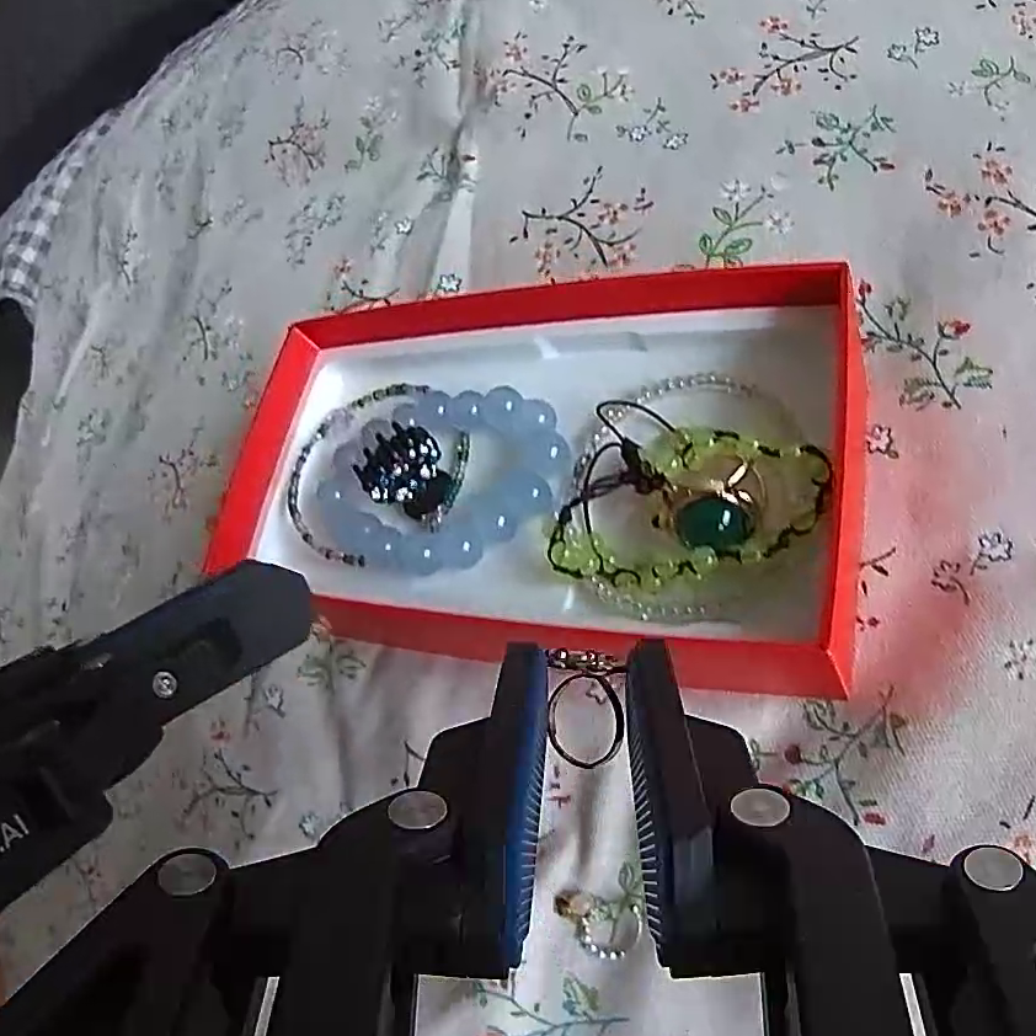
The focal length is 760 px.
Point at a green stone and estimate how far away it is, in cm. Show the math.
Pixel: (705, 524)
Endpoints: (675, 517), (752, 529)
Apparent size = √((752 − 675)² + (529 − 517)²) = 78 px
Physical size ≈ 1.7 cm
Distance = focal length × physical size / apparent size = 760 × 1.7 / 78 = 16.6 cm
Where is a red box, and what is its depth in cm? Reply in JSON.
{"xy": [636, 313], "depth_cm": 20.0}
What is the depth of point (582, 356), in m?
0.208
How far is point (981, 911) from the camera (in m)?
0.060
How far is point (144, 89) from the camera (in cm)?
62.9
